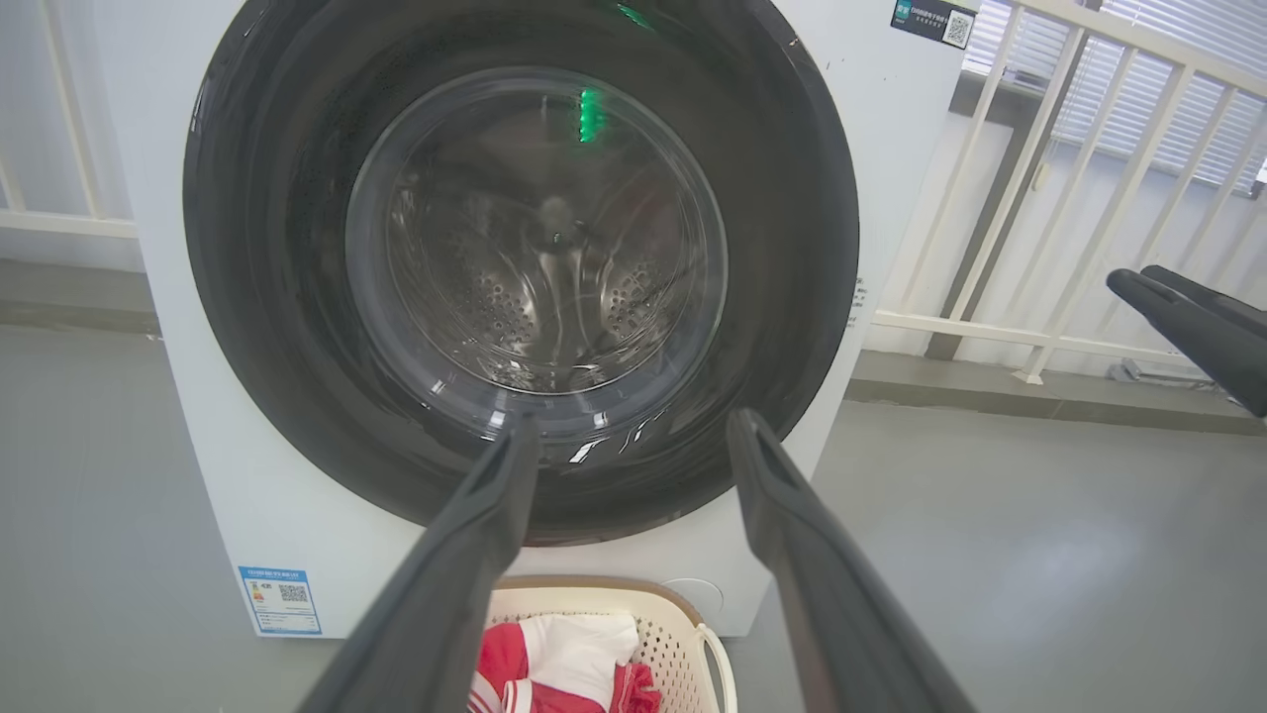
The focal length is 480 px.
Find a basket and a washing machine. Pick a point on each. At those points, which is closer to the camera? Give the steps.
Basket: pixel (675, 635), depth ≈ 53.7 cm
Washing machine: pixel (503, 209), depth ≈ 39.2 cm
Compare the depths: 39.2 < 53.7
Answer: washing machine
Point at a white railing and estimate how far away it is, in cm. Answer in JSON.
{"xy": [1044, 335], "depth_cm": 161.2}
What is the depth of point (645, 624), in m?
0.559
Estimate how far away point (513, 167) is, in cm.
36.8
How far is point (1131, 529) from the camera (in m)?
1.043
